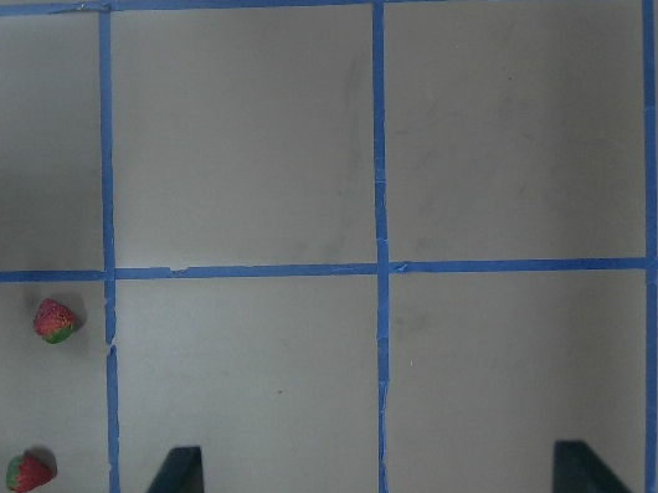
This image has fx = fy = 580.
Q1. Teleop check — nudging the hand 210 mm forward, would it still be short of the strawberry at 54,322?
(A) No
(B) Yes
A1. (B)

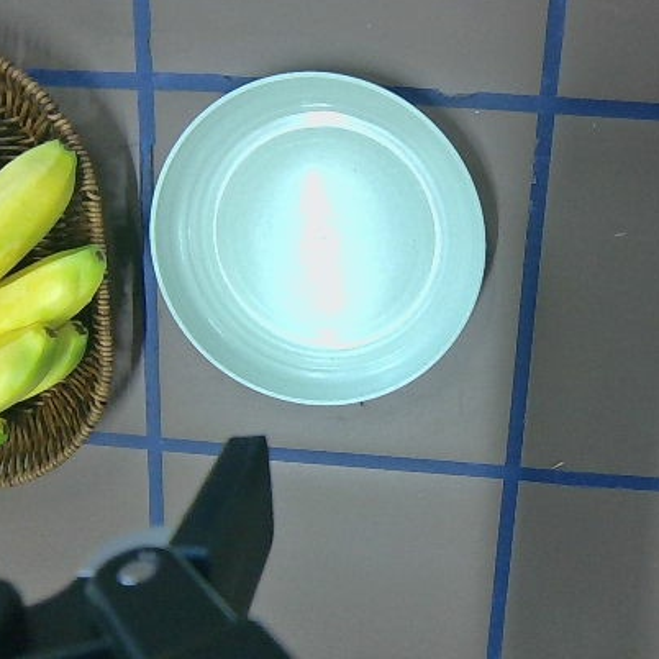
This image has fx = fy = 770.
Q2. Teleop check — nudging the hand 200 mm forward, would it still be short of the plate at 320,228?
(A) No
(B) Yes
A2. (B)

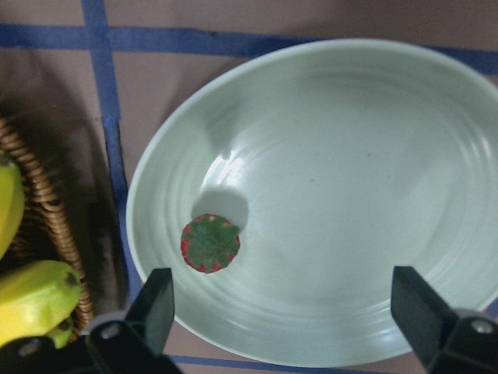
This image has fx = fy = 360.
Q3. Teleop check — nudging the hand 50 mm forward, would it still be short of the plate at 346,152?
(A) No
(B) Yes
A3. (A)

